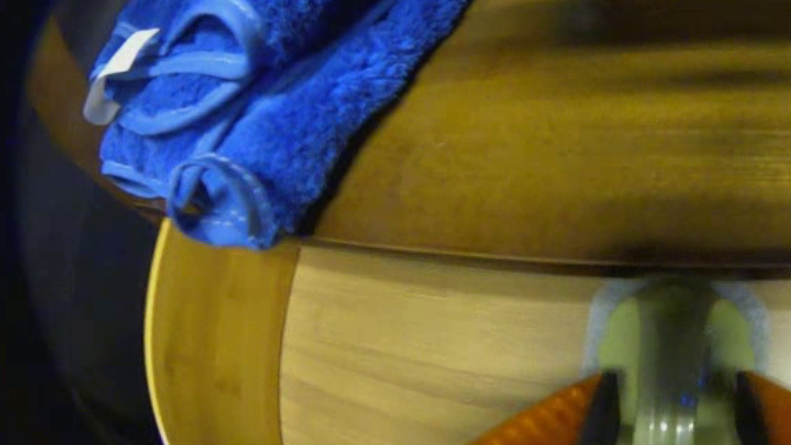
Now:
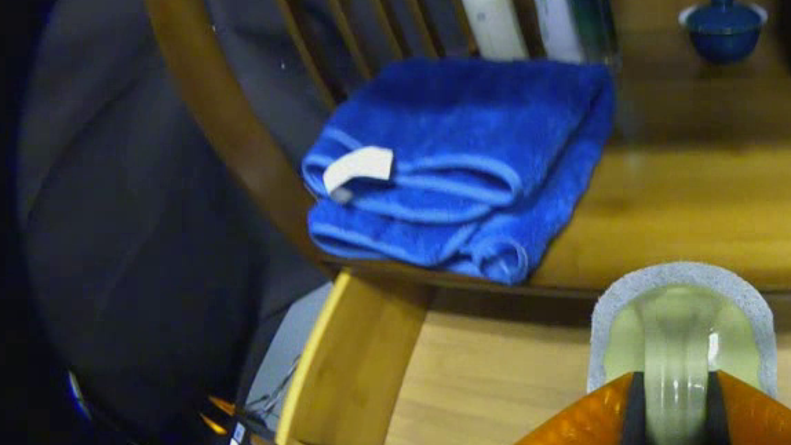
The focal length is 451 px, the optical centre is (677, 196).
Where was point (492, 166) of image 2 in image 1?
[237, 5]
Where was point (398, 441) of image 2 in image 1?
[293, 434]
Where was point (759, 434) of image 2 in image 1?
on the gripper
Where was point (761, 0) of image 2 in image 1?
out of view
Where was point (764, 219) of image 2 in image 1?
out of view
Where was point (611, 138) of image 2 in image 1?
out of view
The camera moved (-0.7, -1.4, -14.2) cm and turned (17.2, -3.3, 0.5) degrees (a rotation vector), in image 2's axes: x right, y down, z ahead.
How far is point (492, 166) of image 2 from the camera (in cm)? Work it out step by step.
Match in image 1: (237, 5)
Lens distortion: too large to triangulate
Depth by eye ≈ 21.4 cm
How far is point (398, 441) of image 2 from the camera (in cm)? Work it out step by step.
Match in image 1: (293, 434)
Lens distortion: too large to triangulate
Depth by eye ≈ 25.5 cm
